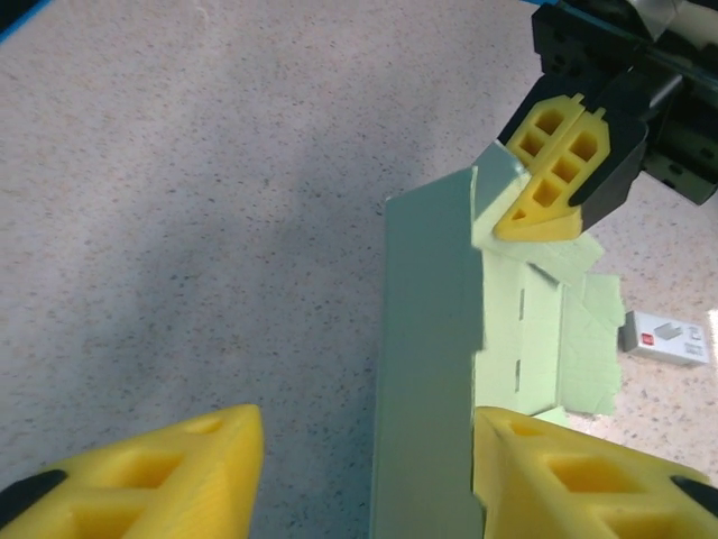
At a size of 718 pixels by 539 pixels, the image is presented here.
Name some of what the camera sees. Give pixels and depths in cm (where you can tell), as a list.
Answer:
- card (432,359)
- tag (668,337): 32.4 cm

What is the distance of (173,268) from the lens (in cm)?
31.5

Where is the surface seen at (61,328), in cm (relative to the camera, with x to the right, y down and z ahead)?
(-19.6, 3.9, 28.4)

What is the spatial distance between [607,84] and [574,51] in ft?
0.073

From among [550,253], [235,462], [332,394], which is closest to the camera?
[235,462]

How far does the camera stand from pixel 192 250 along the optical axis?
32.4cm

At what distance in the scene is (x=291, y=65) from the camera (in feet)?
1.436

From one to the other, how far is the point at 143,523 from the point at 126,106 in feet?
1.364

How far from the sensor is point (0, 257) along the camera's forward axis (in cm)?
30.2

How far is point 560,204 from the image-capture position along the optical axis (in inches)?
7.27

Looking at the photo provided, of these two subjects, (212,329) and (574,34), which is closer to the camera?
(574,34)

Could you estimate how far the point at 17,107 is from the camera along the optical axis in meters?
0.367

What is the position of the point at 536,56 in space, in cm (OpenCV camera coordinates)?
(20.6, -24.5, 50.1)

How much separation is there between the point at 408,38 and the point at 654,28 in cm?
37.5

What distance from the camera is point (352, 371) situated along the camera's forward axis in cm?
29.6

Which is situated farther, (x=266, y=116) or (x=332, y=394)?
(x=266, y=116)

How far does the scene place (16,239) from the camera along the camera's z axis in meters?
0.310

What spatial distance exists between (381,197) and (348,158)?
4.9 cm
